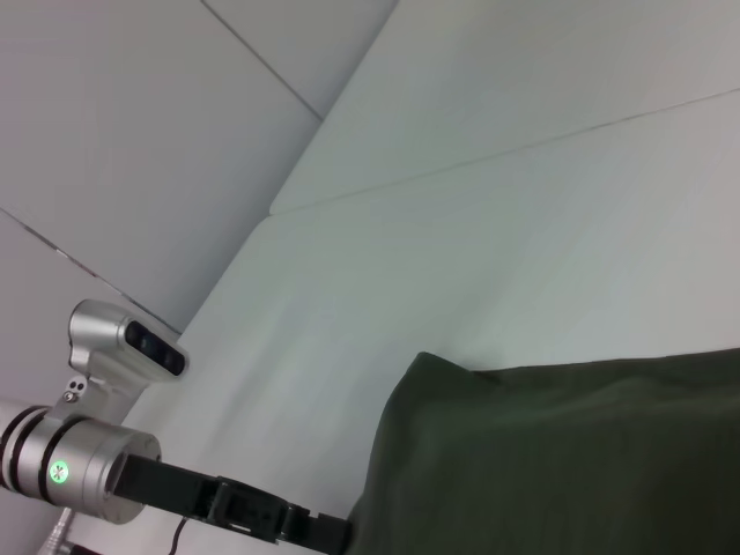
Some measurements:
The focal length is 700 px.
[INFO] camera depth of the shirt @ (555, 464): 0.369 m
[INFO] depth of the surface at (157, 195): 1.004 m
[INFO] the surface at (570, 279)/the surface at (1, 30) farther from lens: the surface at (1, 30)
[INFO] lens-to-surface at (63, 57) distance: 0.929 m
[INFO] distance camera to the surface at (310, 219): 0.887 m
[INFO] camera-to-surface at (578, 168) distance: 0.538 m
[INFO] estimated depth of the surface at (43, 369): 0.924 m
[INFO] estimated 3D distance, the shirt @ (555, 464) to the surface at (63, 57): 0.849 m
